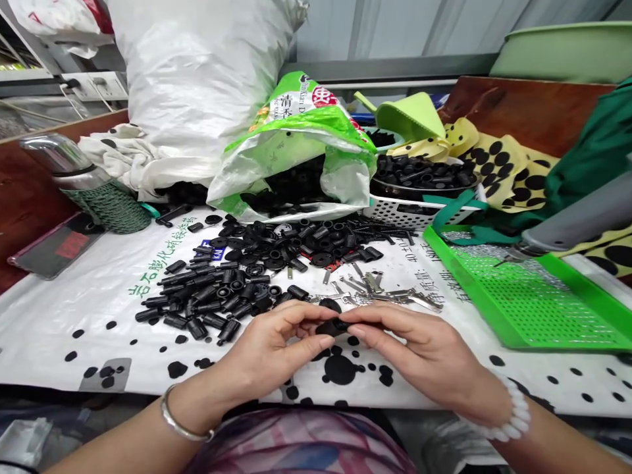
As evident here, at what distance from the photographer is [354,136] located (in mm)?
305

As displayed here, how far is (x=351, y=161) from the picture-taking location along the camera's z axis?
337 millimetres

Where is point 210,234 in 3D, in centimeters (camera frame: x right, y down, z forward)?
(-22.7, -0.7, 40.8)

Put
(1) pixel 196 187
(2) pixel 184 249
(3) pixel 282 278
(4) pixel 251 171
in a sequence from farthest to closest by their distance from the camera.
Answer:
(1) pixel 196 187
(2) pixel 184 249
(3) pixel 282 278
(4) pixel 251 171

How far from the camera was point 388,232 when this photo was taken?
43.3cm

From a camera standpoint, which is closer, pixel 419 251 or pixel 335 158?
pixel 335 158

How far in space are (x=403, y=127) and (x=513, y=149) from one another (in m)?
0.333

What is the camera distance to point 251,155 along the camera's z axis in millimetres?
279

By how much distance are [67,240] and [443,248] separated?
658mm

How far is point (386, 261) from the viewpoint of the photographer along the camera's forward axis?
37.9cm

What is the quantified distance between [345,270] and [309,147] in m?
0.280

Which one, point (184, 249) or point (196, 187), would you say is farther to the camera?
point (196, 187)

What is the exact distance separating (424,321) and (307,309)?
97 mm

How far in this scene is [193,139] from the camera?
385 mm

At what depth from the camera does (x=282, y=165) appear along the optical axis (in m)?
0.342

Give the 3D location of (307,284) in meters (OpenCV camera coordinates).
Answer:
(-0.015, 0.098, 0.324)

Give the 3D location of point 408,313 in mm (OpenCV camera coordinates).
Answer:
(75, 85, 187)

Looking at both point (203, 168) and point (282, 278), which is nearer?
point (282, 278)

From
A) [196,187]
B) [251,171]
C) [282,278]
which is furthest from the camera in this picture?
[196,187]

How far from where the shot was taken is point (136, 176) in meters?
0.342

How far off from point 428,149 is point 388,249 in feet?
1.202

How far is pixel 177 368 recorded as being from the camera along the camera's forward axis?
215mm

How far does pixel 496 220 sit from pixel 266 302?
0.445m
